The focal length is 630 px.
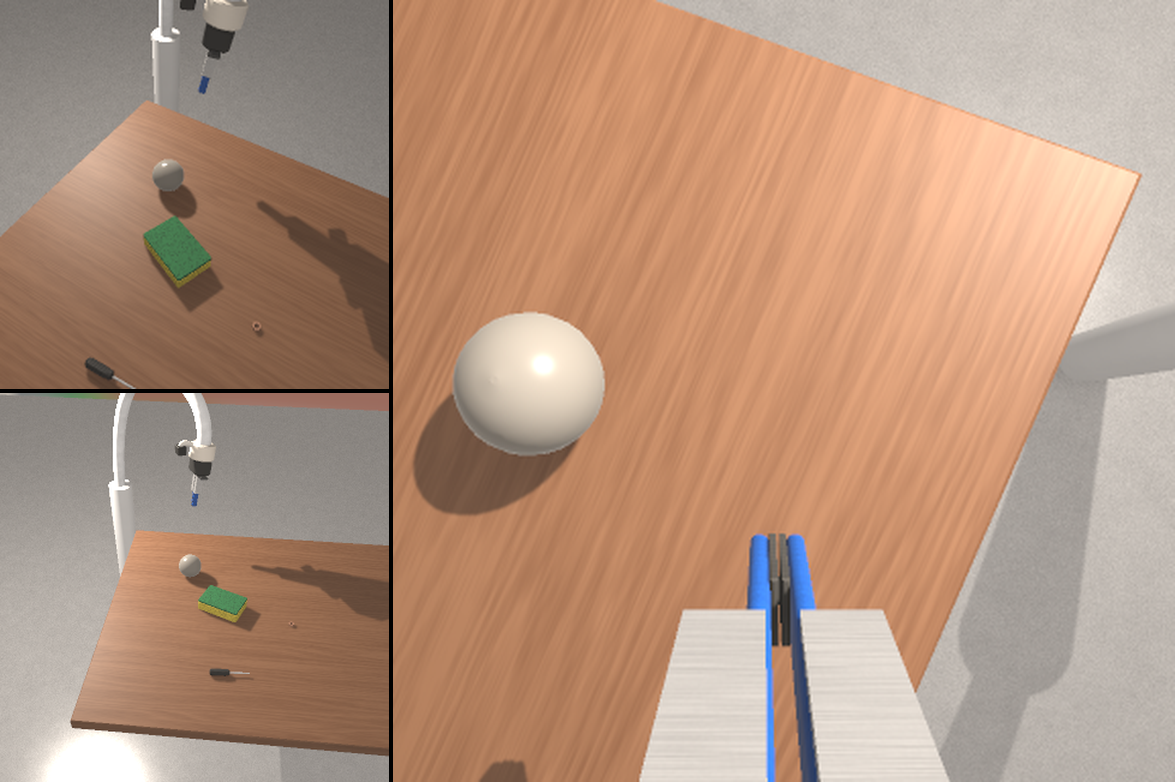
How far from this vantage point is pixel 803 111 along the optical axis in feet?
1.060

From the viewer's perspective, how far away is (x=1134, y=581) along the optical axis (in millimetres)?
1157

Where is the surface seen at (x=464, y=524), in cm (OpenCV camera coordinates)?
(-16.8, 7.0, 32.7)

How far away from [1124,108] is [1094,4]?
0.674 ft

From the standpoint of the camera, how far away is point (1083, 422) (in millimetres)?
1175

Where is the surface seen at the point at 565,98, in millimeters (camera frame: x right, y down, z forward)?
(-117, -156, 333)

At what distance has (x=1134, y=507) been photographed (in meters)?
1.163

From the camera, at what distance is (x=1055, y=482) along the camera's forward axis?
1.174 m

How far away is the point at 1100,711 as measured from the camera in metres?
1.152

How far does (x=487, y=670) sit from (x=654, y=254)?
233mm

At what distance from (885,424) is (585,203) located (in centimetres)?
19.3

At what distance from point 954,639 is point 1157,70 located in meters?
1.107

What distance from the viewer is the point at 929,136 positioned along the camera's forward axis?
31.8 cm

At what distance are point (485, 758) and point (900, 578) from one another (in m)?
0.233

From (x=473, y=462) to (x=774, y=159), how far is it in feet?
0.731

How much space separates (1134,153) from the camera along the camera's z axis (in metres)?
1.189

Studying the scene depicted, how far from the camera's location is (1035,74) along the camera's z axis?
120.9 cm

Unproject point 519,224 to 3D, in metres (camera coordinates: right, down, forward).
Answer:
(-0.141, -0.088, 0.332)
